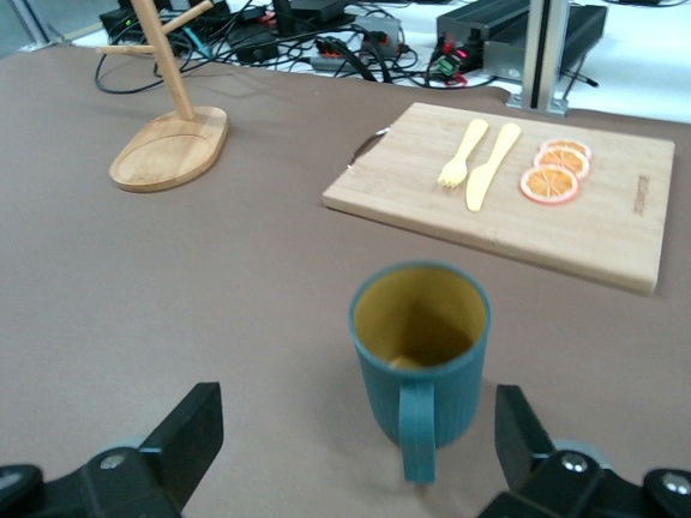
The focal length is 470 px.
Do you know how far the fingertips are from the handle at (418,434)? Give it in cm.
8.4 centimeters
